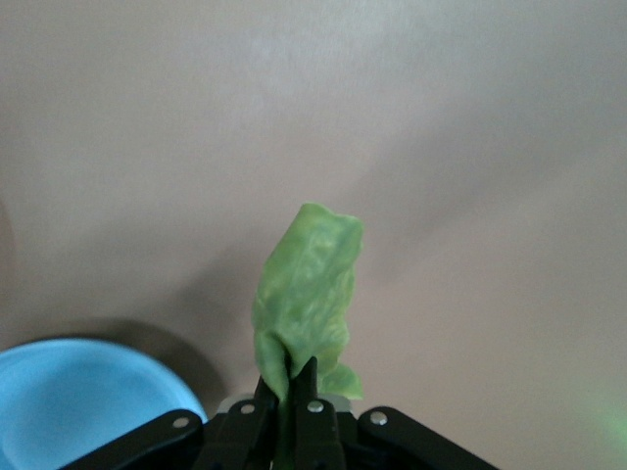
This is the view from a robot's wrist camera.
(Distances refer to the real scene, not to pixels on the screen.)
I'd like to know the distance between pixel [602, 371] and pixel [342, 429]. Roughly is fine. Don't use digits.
Thirty-nine centimetres.
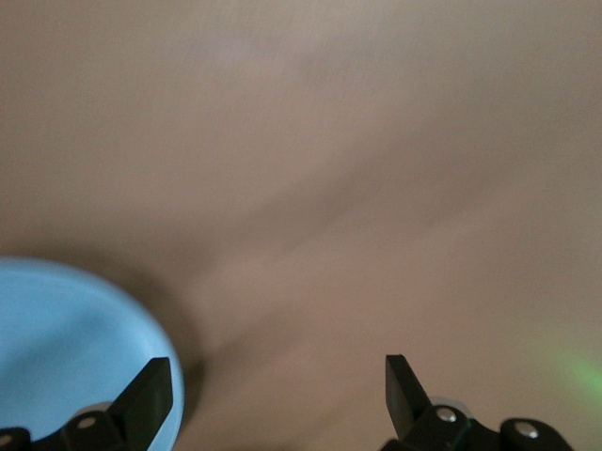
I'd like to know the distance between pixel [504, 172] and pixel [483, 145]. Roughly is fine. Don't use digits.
Three centimetres.
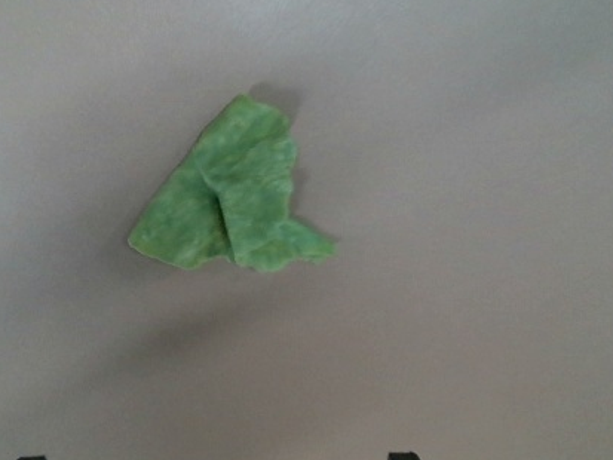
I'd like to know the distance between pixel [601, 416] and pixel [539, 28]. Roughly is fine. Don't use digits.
Twenty-eight centimetres.
